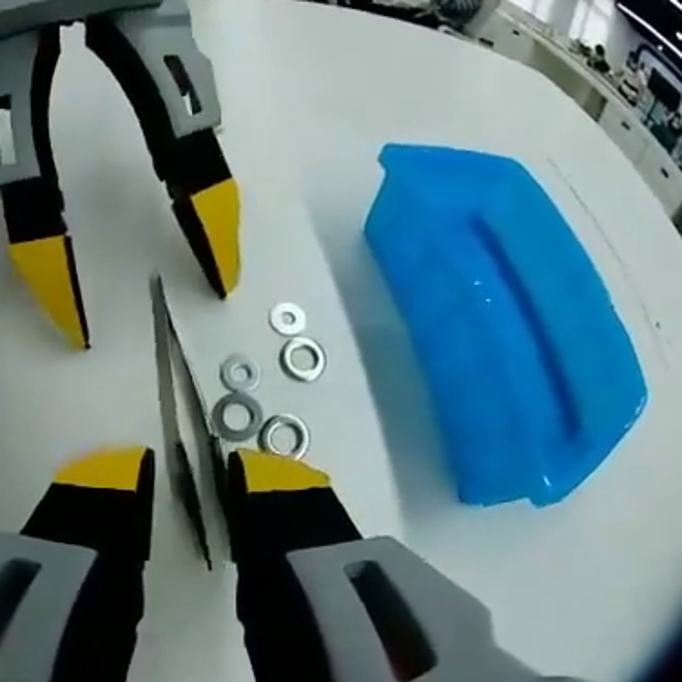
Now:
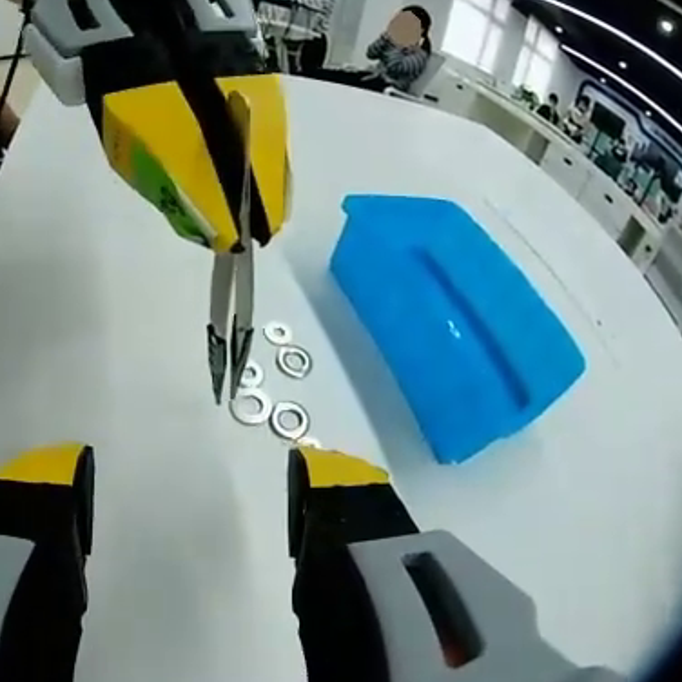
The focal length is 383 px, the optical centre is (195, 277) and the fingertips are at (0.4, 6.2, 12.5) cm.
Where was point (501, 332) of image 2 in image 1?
[559, 331]
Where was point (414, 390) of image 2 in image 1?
[447, 402]
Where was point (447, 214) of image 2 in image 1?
[506, 175]
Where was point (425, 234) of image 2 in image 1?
[478, 198]
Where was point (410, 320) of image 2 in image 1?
[454, 306]
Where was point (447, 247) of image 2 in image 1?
[504, 215]
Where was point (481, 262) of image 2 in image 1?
[544, 237]
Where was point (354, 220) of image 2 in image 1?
[394, 176]
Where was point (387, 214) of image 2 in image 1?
[434, 171]
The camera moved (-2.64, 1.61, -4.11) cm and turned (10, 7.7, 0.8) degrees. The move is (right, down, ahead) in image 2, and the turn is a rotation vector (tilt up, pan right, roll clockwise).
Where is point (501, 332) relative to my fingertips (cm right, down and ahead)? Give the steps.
In image 1: (559, 331)
Lens distortion: significant, but it mostly cancels in the depth
Without the rotation = (559, 331) rotated by (-10, -7.7, -0.8) degrees = (484, 387)
Disparity in y = 387 − 332 = 55 px
Pixels from centre = 387 − 277 = 110 px
Depth = (focal length × move down − pixels from centre × move ahead) ÷ disparity = (383 × 1.61 − 110 × (-4.11)) ÷ 55 = (616.63 − (-452.1)) ÷ 55 = 1068.73 ÷ 55 = 19.4 cm
Right of the camera ≈ 20.5 cm
Down from the camera ≈ 3.7 cm
Offset = (right, down, depth) − fingertips = (20.5, 3.7, 19.4) − (0.4, 6.2, 12.5) = (20.1, -2.5, 6.9) cm
Between the fingers? no
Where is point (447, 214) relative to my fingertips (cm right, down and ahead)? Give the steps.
In image 1: (506, 175)
Lens distortion: too large to triangulate
Depth ≈ 24.9 cm
Right of the camera ≈ 19.6 cm
Down from the camera ≈ -4.8 cm
Offset = (right, down, depth) − fingertips = (19.6, -4.8, 24.9) − (0.4, 6.2, 12.5) = (19.2, -11.0, 12.4) cm
Between the fingers? no
